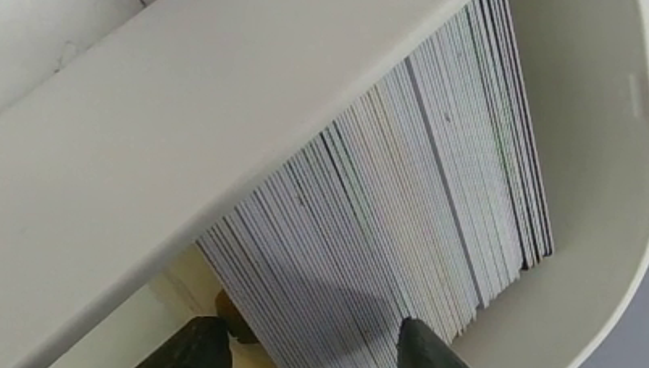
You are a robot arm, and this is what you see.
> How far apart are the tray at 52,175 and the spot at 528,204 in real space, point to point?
My estimate is 110 mm.
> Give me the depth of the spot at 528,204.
172 mm, roughly.
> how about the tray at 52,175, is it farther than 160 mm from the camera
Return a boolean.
false
